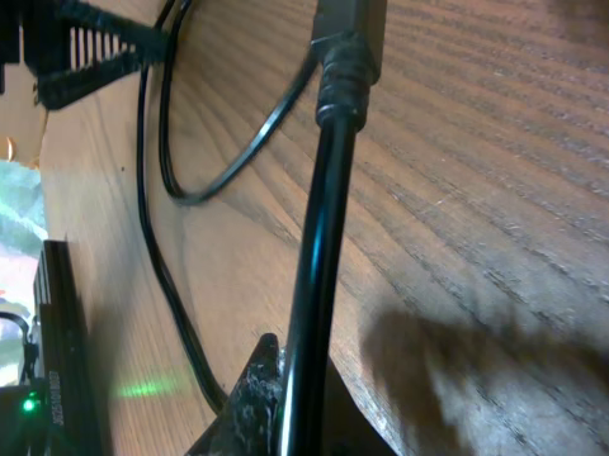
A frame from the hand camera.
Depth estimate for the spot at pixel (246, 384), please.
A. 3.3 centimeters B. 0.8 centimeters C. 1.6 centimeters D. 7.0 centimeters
D
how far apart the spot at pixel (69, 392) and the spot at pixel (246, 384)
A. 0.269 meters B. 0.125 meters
A
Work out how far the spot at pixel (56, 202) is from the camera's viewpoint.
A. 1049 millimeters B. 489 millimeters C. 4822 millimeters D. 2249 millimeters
B
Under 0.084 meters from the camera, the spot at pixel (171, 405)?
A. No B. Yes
A
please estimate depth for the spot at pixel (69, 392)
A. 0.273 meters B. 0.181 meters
A
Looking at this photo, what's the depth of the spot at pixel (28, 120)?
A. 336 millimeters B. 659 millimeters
B
